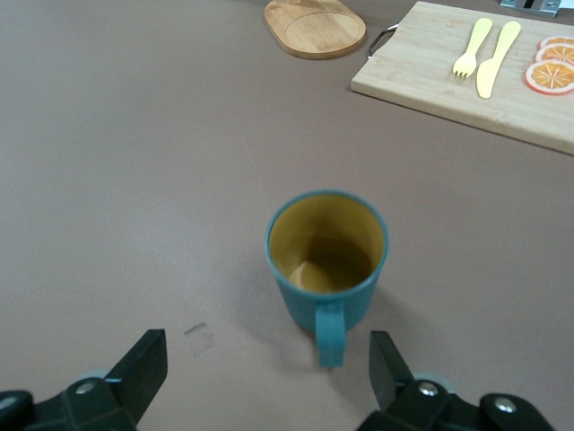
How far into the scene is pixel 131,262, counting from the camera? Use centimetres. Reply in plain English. Along the camera's viewing axis, pixel 131,262 is 35.3 cm out.
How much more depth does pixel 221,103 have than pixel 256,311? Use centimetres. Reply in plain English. From the camera, pixel 221,103 is more distant than pixel 256,311 by 17.7 cm.
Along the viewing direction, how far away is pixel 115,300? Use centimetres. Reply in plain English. Pixel 115,300 is at a depth of 33.0 cm.
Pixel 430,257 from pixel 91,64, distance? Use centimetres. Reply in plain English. distance from pixel 430,257 to pixel 91,64 is roughly 61.6 cm
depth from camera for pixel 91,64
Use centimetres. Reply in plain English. The camera's distance to pixel 91,64 comes out to 58.7 cm.
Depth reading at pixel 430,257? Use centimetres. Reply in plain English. Pixel 430,257 appears at a camera distance of 32.3 cm.
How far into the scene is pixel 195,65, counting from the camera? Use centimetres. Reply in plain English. The depth of pixel 195,65 is 55.1 cm.
